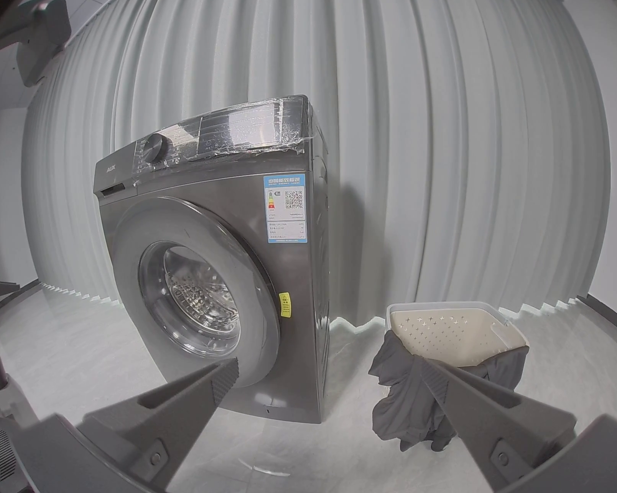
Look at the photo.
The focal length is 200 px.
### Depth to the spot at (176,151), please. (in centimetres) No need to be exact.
31 centimetres

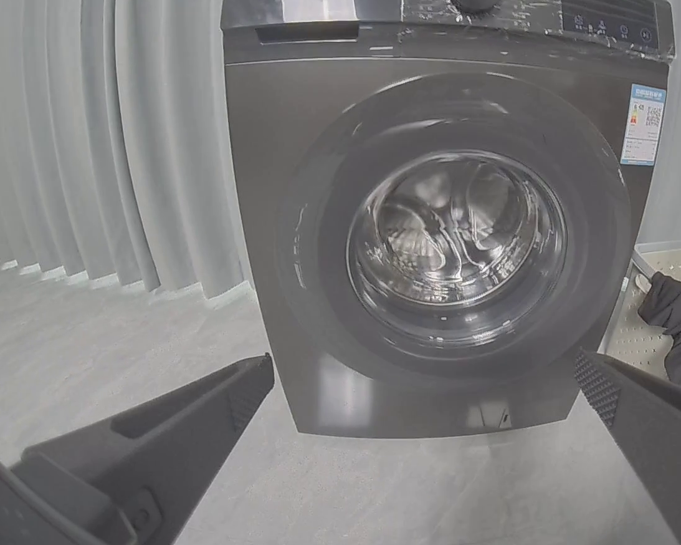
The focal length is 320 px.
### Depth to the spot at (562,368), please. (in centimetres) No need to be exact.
52 centimetres

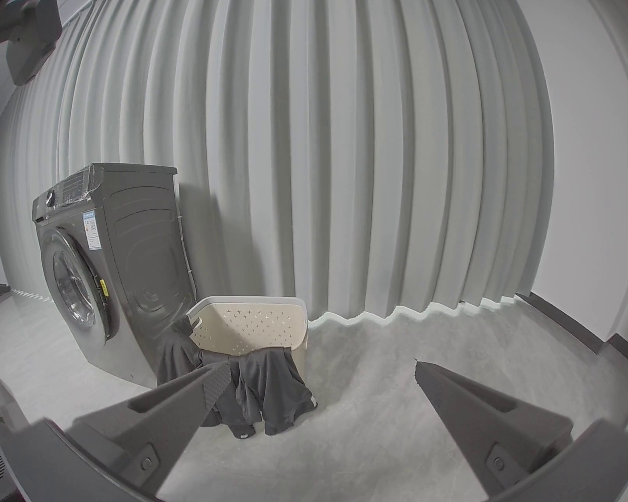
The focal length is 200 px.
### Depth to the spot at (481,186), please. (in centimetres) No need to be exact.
85 centimetres

